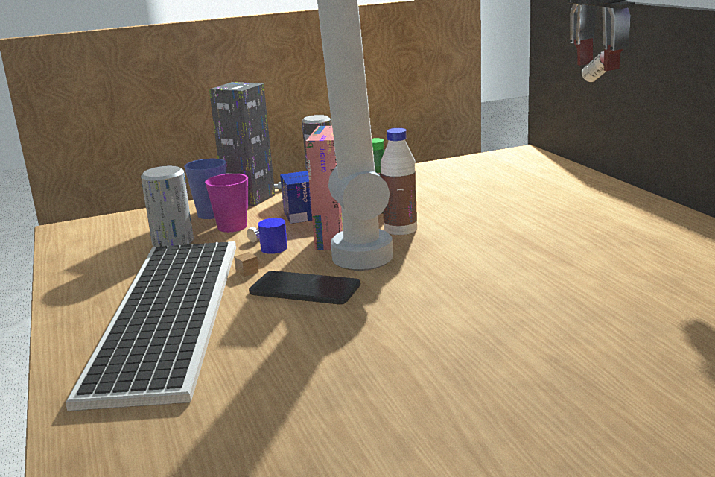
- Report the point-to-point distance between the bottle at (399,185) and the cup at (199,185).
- Estimated: 0.36 meters.
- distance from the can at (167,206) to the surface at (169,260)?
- Around 0.10 meters, point to point.
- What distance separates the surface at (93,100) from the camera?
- Somewhere near 1.60 meters.
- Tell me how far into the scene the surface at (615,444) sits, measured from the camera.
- 0.72 meters or so.
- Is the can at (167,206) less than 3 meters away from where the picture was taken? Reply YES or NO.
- YES
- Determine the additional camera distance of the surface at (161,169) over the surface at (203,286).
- My estimate is 0.17 meters.
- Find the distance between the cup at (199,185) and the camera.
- Its depth is about 1.34 meters.
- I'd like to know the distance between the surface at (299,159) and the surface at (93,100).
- That's roughly 0.46 meters.
